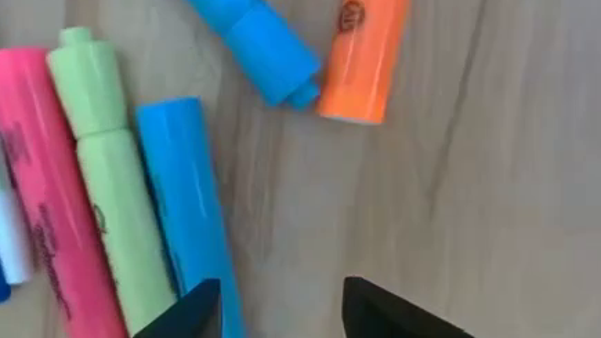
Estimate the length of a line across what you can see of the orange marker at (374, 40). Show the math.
Physical span ≈ 1.8 cm
Edges: (334, 32), (399, 46)
Apparent span = √((399 - 334)² + (46 - 32)²) = 66 px
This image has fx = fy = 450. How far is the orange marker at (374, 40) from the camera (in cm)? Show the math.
Depth = focal length · physical span / apparent span = 450 · 1.8 / 66 = 12.3 cm
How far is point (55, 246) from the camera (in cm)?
13.1
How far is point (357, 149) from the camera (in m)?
0.140
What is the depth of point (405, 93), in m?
0.137
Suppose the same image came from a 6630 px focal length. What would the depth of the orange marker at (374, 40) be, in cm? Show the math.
Depth = focal length · physical span / apparent span = 6630 · 1.8 / 66 = 180.8 cm
